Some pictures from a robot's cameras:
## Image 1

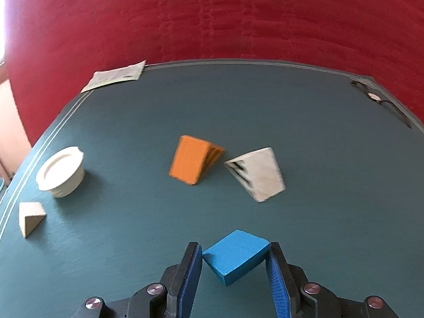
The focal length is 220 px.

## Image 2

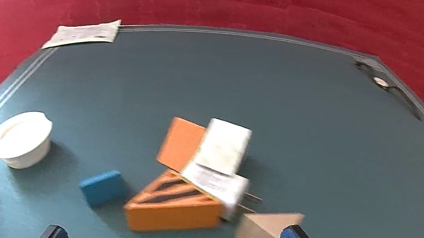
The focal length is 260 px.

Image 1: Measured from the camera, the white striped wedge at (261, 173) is 18.2 centimetres away.
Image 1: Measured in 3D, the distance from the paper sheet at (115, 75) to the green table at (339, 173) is 48.3 centimetres.
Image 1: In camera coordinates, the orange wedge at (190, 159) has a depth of 19.1 centimetres.
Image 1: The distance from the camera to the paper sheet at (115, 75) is 38.0 centimetres.
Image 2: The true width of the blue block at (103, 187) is 3.1 centimetres.
